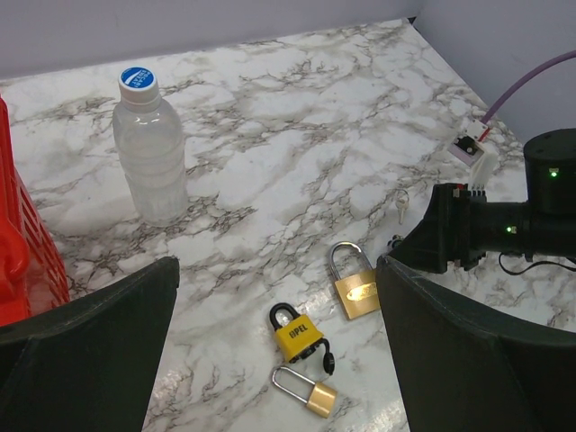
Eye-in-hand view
[request] Suppose the bottle located at x=147, y=125 is moved to where the small padlock located at x=320, y=400 now sits. Which way does it go in the image, right or left?
[reply] right
[request] Which side of the bottle located at x=147, y=125 is the midpoint between the bottle located at x=147, y=125 and the yellow padlock located at x=299, y=337, left or right?
[reply] right
[request] In a top-to-bottom list of what's in the photo, would the small padlock located at x=320, y=400 be placed ahead of the bottle located at x=147, y=125?
[reply] no
[request] If this photo were rotated 180 degrees, which would then sit nearer the top edge, the bottle located at x=147, y=125 or the yellow padlock located at x=299, y=337?
[reply] the yellow padlock
